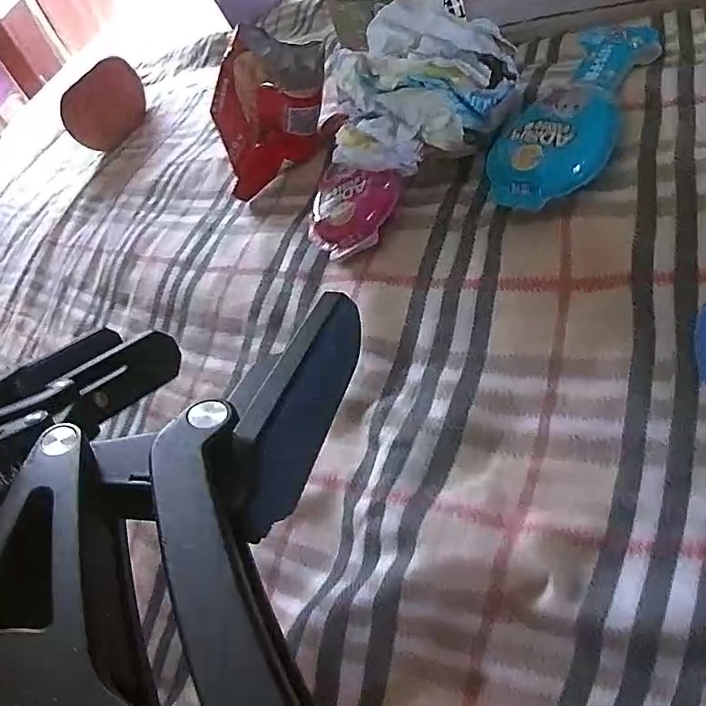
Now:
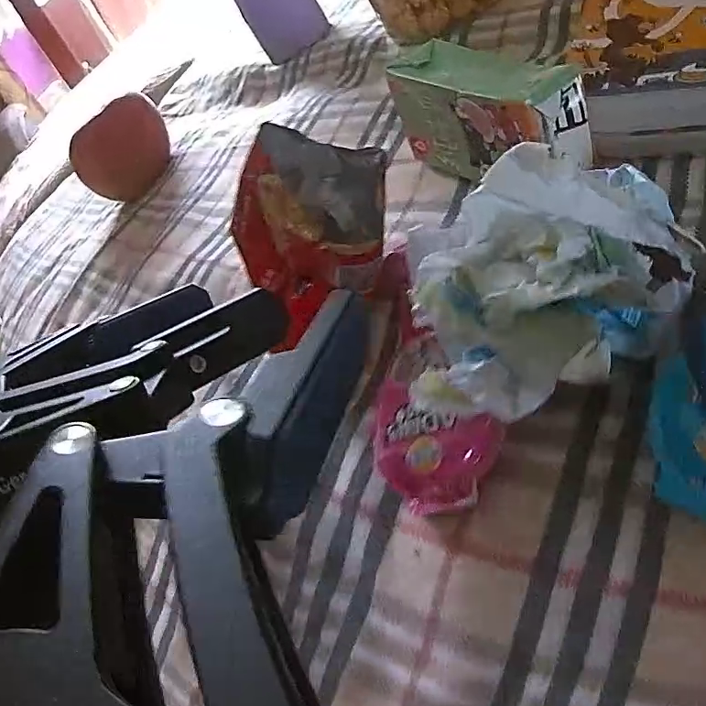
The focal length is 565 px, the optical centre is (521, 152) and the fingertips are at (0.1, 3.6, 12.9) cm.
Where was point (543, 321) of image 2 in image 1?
[415, 95]
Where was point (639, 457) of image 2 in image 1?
[487, 198]
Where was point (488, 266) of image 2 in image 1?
[380, 59]
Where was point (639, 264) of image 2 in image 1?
[481, 70]
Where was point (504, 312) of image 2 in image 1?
[389, 85]
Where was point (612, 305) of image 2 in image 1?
[461, 93]
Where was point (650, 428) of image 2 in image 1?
[487, 167]
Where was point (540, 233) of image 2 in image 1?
[413, 42]
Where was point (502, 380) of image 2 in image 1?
[388, 126]
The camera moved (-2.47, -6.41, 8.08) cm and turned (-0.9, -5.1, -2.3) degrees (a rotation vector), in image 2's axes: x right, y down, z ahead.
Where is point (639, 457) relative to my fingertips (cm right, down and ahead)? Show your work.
Match in image 1: (487, 198)
Lens distortion: too large to triangulate
Estimated depth ≈ 12.7 cm
Right of the camera ≈ 3.0 cm
Down from the camera ≈ 7.8 cm
From the fingertips = (right, down, depth) - fingertips = (3.0, 7.8, 12.7) - (0.1, 3.6, 12.9) = (2.9, 4.2, -0.2) cm
Would closing now pinch that exact spot? no
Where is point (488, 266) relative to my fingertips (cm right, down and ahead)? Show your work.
Match in image 1: (380, 59)
Lens distortion: small
Without the rotation = (380, 59) rotated by (0.9, 5.1, 2.3) degrees = (436, 47)
Parallax in y = 47 - 266 = -219 px
Pixels from centre = 47 - 152 = -105 px
Depth = (focal length × move down - pixels from centre × move ahead) / parallax = (565 × (-6.41) - (-105) × 8.08) / (-219) = (-3621.65 - (-848.4)) / (-219) = -2773.25 / (-219) = 12.7 cm
Right of the camera = (x - centre x) × depth / focal length = (488 - 521) × 12.7 / 565 = -0.7 cm
Down from the camera = (y - centre y) × depth / focal length = (266 - 152) × 12.7 / 565 = 2.6 cm
From the fingertips = (right, down, depth) - fingertips = (-0.7, 2.6, 12.7) - (0.1, 3.6, 12.9) = (-0.8, -1.0, -0.2) cm
Would closing now pinch that exact spot? maybe
